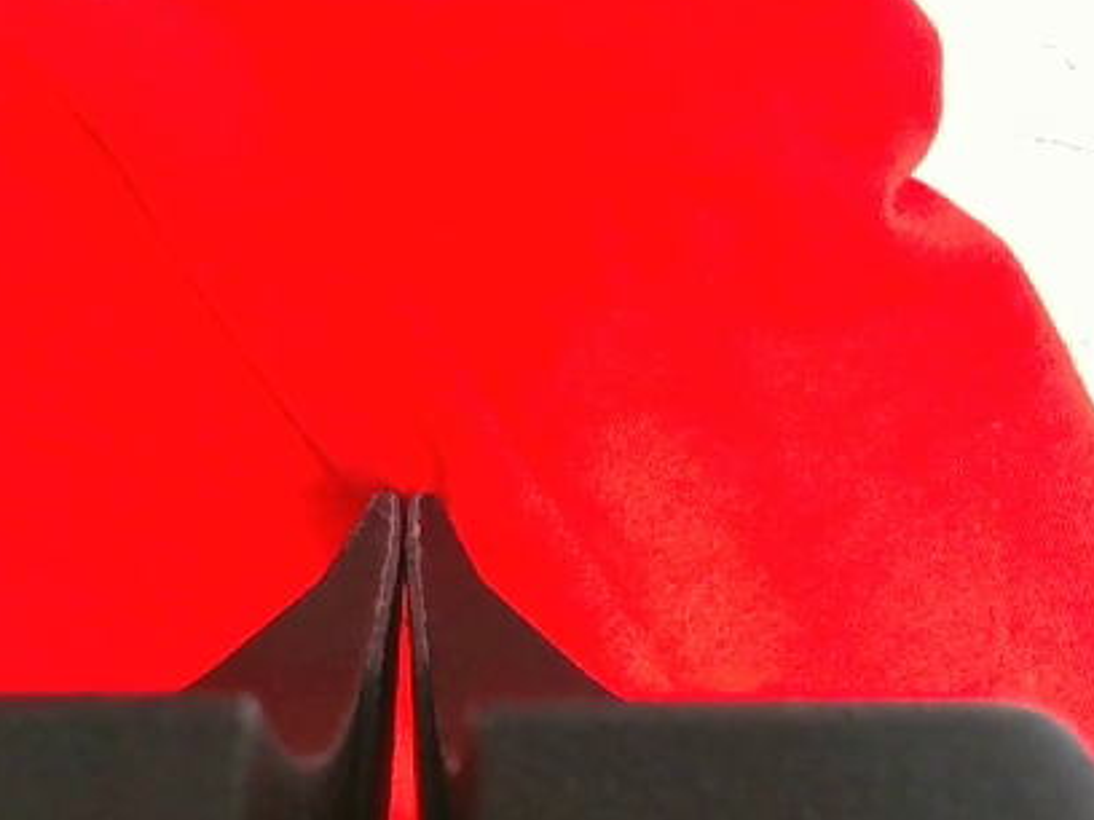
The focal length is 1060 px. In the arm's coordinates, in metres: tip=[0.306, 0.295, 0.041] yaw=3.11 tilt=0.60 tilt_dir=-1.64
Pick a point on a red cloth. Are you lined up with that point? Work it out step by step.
Red cloth: pixel (105, 140)
Spot straight below the gripper: (403, 492)
Offset right in the image ~ -0.042 m
Offset up in the image ~ 0.052 m
Image right, in the arm's axes = (cos(yaw), sin(yaw)) = (cos(3.11), sin(3.11)) = (-1.000, 0.032)
Image up, in the arm's axes = (-sin(yaw), cos(yaw)) = (-0.032, -1.000)
Move = offset right * image right + offset up * image up = -0.042 * (-1.000, 0.032) + 0.052 * (-0.032, -1.000) = (0.040, -0.053) m
Target = tip + move = (0.306, 0.295) + (0.040, -0.053) = (0.346, 0.242) m
Length of the move = sqrt(0.040**2 + (-0.053)**2) = 0.066 m
Lined up (within 0.02 m)? 0.066 >= 0.02, so no
